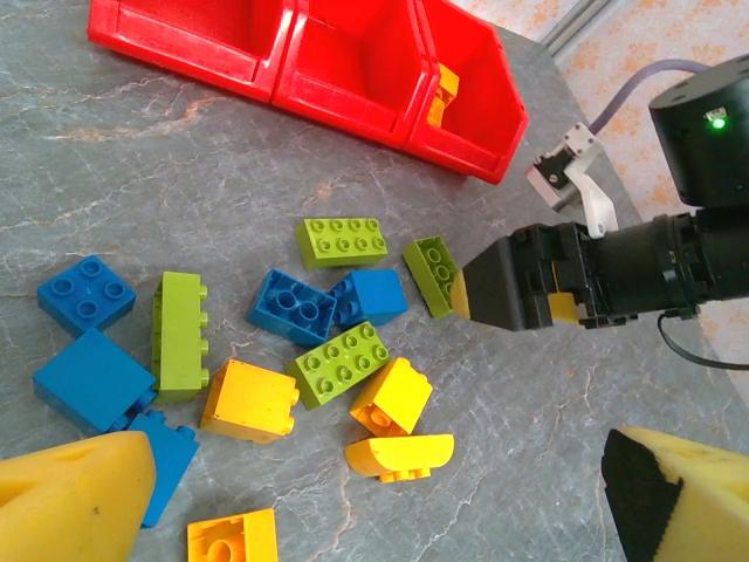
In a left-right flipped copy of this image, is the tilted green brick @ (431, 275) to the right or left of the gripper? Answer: Left.
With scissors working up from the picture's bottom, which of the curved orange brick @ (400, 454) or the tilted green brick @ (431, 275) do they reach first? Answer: The curved orange brick.
